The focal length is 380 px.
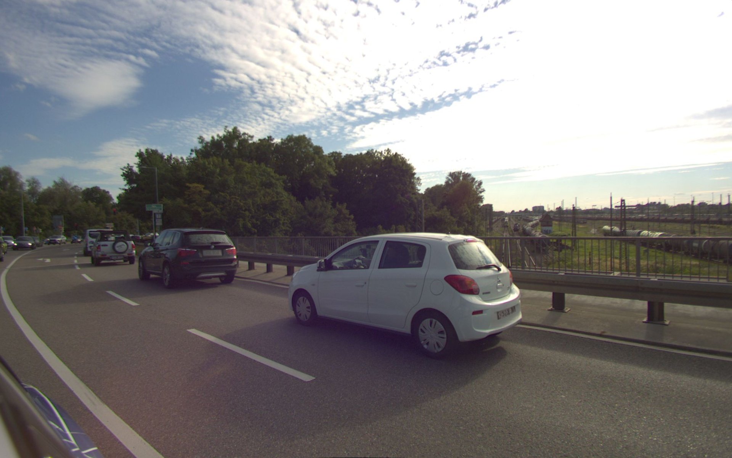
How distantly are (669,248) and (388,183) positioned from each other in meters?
57.9

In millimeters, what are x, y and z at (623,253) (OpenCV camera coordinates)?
(5563, 542, 8040)

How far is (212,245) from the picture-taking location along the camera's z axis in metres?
10.3

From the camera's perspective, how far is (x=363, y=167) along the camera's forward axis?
70264 millimetres

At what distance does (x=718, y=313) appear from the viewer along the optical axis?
571 cm

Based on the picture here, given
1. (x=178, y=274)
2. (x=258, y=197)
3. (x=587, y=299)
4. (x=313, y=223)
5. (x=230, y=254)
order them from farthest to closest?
(x=313, y=223), (x=258, y=197), (x=230, y=254), (x=178, y=274), (x=587, y=299)

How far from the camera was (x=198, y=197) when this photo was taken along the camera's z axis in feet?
134

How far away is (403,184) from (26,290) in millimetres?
58196

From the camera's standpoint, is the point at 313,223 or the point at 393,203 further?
the point at 393,203

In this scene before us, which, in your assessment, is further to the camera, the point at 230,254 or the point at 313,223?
the point at 313,223

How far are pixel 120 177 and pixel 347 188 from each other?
115ft

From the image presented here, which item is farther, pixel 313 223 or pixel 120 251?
pixel 313 223

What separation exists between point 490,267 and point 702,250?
555 cm

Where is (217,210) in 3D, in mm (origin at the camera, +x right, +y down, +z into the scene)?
(-13613, -1587, 36368)

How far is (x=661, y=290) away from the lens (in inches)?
209

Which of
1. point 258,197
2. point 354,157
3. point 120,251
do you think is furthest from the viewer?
point 354,157

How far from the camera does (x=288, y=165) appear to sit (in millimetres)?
59186

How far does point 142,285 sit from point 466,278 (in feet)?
35.3

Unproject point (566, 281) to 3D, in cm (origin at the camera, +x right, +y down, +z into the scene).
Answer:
(331, 83, 610)

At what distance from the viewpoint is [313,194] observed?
66.3 m

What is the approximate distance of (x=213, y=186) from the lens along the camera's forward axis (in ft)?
132

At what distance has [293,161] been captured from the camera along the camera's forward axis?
199 ft

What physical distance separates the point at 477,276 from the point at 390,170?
60862 mm
